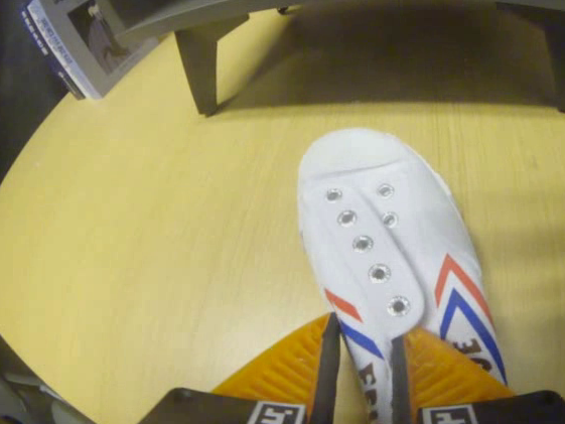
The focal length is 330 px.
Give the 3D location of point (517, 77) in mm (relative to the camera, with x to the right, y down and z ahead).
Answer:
(205, -143, 219)

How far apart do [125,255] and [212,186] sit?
10.8 cm

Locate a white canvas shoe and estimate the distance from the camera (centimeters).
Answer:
[388, 240], 14.8 centimeters

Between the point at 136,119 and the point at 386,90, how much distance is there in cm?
29.5

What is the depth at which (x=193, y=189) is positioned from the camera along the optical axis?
10.82 inches

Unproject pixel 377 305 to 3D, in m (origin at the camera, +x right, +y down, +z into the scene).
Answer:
(0.040, 0.048, 0.137)

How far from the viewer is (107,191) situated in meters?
0.321

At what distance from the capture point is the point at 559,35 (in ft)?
0.471

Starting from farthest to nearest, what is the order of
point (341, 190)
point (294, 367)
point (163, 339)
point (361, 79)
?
point (361, 79) > point (163, 339) > point (341, 190) > point (294, 367)

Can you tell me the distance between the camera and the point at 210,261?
0.236 metres

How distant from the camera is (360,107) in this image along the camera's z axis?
10.20 inches

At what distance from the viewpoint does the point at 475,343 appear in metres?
0.117

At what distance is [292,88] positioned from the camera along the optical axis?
0.983 ft

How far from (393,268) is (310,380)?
7.1 cm

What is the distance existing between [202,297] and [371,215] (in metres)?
0.140

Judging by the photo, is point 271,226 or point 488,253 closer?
point 488,253

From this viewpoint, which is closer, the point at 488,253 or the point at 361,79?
the point at 488,253

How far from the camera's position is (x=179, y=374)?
20.4cm
